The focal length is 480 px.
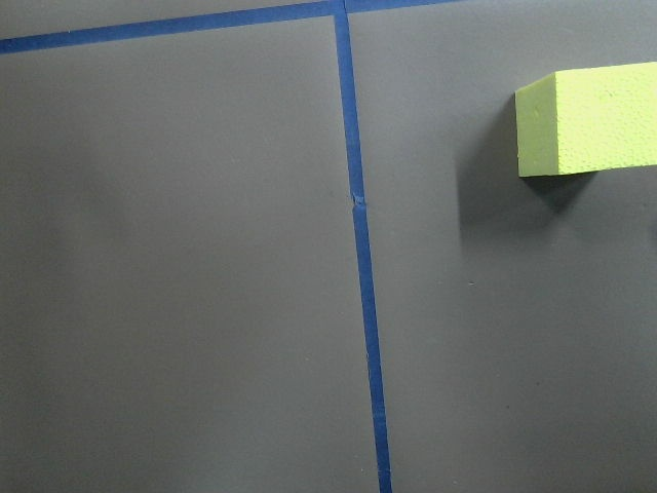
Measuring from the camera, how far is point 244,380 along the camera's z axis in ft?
1.188

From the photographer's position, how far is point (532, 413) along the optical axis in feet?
1.201

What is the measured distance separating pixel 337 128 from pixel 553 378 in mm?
248

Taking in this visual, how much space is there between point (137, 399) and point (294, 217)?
0.184 metres

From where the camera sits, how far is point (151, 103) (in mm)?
334

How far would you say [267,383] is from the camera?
0.362 meters

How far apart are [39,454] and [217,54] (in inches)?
13.08

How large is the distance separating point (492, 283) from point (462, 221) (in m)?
0.052

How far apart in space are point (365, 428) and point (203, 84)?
0.280 metres

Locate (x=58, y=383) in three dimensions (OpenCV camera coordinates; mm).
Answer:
(-206, 102, 362)

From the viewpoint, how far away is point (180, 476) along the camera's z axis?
1.223ft

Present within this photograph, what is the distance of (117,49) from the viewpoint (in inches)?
12.98

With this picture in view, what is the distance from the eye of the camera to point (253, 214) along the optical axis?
0.345 meters

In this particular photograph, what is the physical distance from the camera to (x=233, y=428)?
14.46 inches

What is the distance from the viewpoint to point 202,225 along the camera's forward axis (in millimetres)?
346

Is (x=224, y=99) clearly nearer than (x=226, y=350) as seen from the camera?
Yes

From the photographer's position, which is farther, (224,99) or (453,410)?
(453,410)

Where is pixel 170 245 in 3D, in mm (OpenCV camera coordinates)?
(-115, -2, 348)

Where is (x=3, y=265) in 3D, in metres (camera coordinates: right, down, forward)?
(-0.239, 0.012, 0.350)

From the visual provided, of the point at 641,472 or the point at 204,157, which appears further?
the point at 641,472

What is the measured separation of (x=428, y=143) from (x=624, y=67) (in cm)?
12.3
